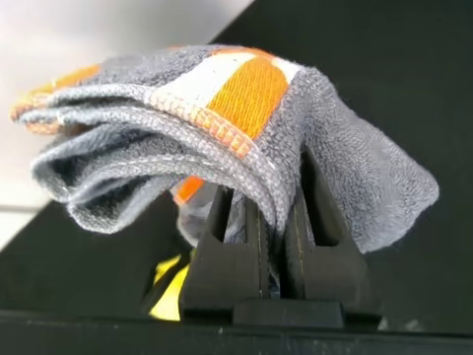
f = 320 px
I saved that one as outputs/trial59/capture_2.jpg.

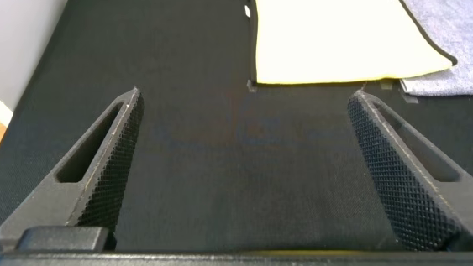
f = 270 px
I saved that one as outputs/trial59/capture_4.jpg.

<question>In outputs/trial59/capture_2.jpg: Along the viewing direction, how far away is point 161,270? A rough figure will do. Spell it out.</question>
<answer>Three hundred sixty-two millimetres</answer>
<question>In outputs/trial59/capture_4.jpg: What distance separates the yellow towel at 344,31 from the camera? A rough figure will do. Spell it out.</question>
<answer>Five hundred three millimetres</answer>
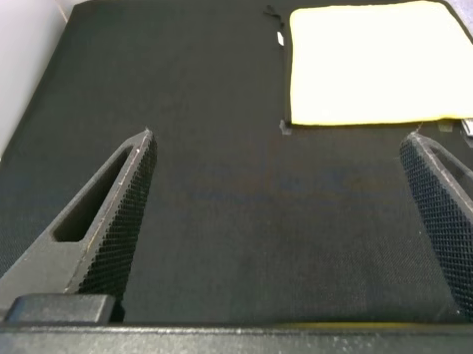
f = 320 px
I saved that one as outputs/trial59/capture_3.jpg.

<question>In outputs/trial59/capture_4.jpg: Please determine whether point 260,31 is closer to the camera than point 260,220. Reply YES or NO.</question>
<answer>NO</answer>
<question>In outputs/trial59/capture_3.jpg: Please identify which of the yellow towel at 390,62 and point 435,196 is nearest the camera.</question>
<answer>Point 435,196</answer>
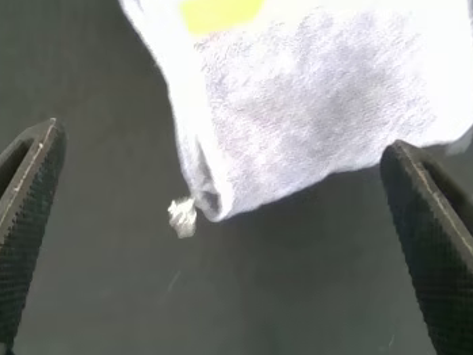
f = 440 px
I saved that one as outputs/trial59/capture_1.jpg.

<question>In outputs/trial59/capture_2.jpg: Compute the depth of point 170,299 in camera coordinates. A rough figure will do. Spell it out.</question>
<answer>Three hundred millimetres</answer>
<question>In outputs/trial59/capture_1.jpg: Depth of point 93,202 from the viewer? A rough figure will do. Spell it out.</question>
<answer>Two hundred ninety-eight millimetres</answer>
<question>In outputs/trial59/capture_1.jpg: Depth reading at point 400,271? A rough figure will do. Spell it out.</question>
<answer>Three hundred forty-six millimetres</answer>
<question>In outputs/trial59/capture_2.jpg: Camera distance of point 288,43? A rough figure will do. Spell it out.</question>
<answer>Four hundred three millimetres</answer>
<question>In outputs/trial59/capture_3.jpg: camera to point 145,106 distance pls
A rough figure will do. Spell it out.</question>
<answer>Four hundred fifty-four millimetres</answer>
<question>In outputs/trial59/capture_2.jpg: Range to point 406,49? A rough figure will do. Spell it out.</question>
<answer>Three hundred eighty millimetres</answer>
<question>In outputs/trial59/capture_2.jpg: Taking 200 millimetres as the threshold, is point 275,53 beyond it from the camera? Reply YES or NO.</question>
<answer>YES</answer>
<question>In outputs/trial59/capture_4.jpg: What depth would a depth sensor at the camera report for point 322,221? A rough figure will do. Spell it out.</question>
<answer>Three hundred eight millimetres</answer>
